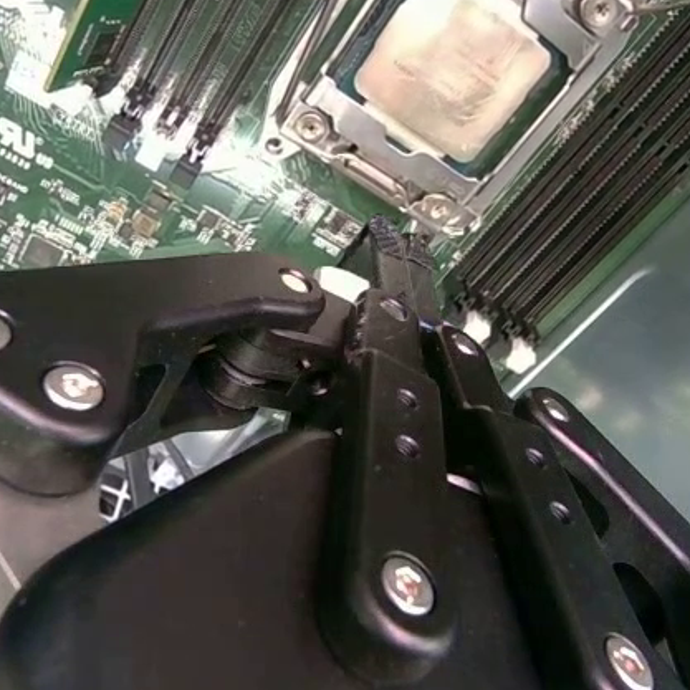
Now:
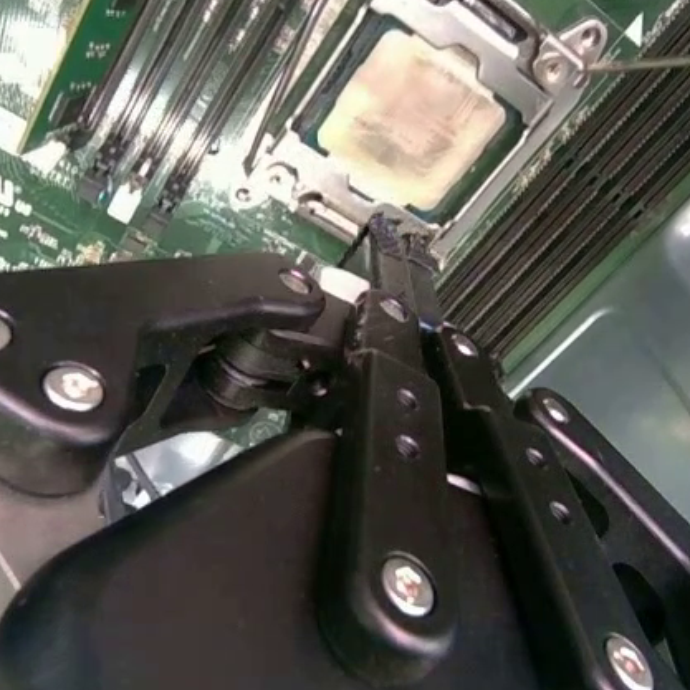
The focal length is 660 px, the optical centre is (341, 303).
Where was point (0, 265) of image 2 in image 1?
[19, 224]
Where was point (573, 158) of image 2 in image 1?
[618, 107]
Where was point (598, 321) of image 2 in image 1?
[638, 282]
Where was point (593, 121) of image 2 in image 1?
[639, 68]
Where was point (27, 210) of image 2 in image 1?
[48, 163]
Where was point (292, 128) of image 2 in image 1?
[327, 73]
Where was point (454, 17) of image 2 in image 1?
out of view
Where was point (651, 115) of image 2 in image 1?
out of view
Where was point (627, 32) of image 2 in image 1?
out of view
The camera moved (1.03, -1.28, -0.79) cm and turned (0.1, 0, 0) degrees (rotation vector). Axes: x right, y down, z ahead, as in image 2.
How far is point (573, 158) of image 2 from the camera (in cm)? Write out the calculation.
Same point in image 1: (618, 107)
Lens distortion: small
Corrected for the turn = (618, 107) rotated by (-0.1, 0, 0) degrees = (618, 108)
Parallax in y = 108 - 158 = -50 px
Pixels from centre = 108 - 303 = -195 px
Depth = (focal length × move down - pixels from centre × move ahead) / parallax = (660 × (-1.28) - (-195) × (-0.79)) / (-50) = (-844.8 - 154.05) / (-50) = -998.85 / (-50) = 20.0 cm
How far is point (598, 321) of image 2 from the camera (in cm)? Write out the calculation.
Same point in image 1: (638, 282)
Lens distortion: small
Corrected for the turn = (638, 282) rotated by (-0.1, 0, 0) degrees = (638, 283)
Parallax in x = 638 - 598 = 40 px
Pixels from centre = 638 - 341 = 297 px
Depth = (focal length × move right - pixels from centre × move ahead) / parallax = (660 × 1.03 - 297 × (-0.79)) / 40 = (679.8 - (-234.63)) / 40 = 914.43 / 40 = 22.9 cm
